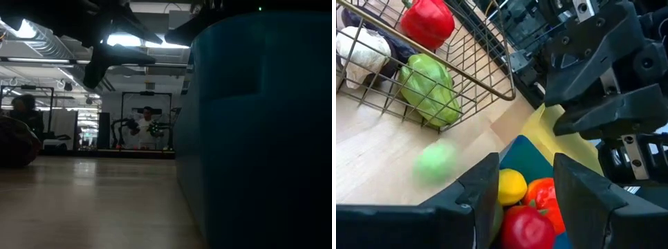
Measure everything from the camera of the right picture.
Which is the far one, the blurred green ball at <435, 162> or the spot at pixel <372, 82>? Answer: the blurred green ball at <435, 162>
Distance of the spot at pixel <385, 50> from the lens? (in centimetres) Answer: about 22.5 centimetres
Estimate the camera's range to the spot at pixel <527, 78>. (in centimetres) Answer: about 56.6 centimetres
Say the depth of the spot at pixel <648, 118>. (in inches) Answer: about 5.8 inches
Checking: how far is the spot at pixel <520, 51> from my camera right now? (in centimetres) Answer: about 62.5 centimetres
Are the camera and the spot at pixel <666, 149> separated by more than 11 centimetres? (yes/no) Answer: yes
